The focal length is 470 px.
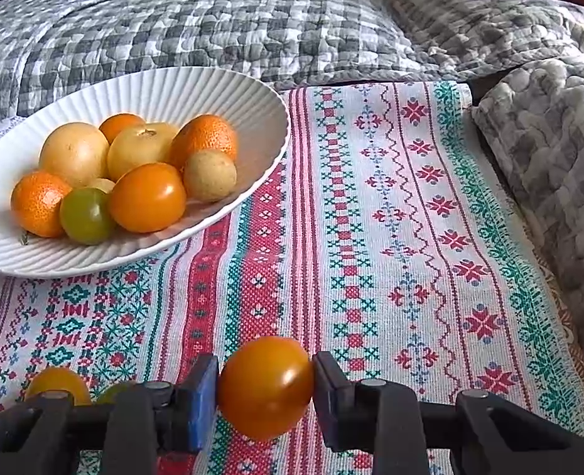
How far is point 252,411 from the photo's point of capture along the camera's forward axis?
0.410 ft

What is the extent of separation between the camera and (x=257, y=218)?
256 mm

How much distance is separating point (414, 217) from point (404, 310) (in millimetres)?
64

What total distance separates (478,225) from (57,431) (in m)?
0.224

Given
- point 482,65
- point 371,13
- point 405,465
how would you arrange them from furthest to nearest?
point 371,13 → point 482,65 → point 405,465

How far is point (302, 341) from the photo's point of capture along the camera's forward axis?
19.5 cm

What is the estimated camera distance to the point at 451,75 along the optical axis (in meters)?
0.309

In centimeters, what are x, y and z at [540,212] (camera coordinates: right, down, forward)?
(14.4, -1.5, 24.4)

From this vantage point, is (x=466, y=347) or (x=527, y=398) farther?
(x=466, y=347)

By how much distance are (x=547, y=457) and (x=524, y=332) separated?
0.137 m

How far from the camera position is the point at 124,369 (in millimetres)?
192

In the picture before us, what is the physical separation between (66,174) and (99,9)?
0.324 m

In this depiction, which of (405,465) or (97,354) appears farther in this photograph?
(97,354)

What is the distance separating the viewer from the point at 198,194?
0.698ft

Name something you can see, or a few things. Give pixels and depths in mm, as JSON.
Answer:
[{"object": "orange tomato", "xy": [265, 387], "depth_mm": 125}]

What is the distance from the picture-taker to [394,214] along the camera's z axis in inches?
9.75

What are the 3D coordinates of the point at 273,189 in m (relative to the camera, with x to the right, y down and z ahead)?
(-0.011, -0.028, 0.273)

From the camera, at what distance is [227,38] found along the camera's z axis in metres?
0.359
